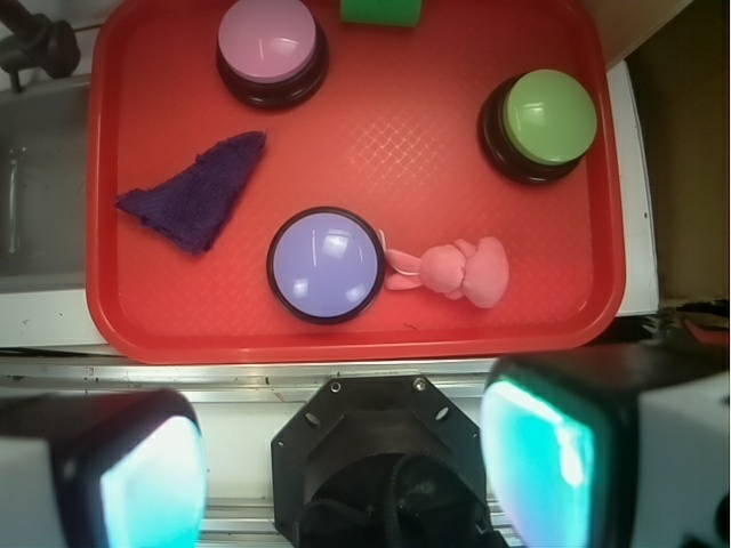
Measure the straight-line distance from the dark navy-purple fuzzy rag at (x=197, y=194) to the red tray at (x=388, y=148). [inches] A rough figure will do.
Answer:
6 in
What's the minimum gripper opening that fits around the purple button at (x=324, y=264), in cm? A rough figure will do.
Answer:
8 cm
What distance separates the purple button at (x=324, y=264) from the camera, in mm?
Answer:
259 mm
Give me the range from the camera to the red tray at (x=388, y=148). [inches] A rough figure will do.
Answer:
12 in
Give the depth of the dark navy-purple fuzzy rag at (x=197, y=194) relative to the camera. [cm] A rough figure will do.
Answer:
28 cm
